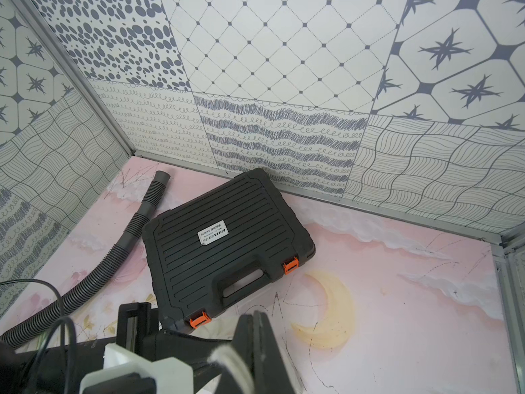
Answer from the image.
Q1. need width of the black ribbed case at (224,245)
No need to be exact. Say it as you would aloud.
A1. thirty-six centimetres

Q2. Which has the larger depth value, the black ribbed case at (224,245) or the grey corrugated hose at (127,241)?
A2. the grey corrugated hose

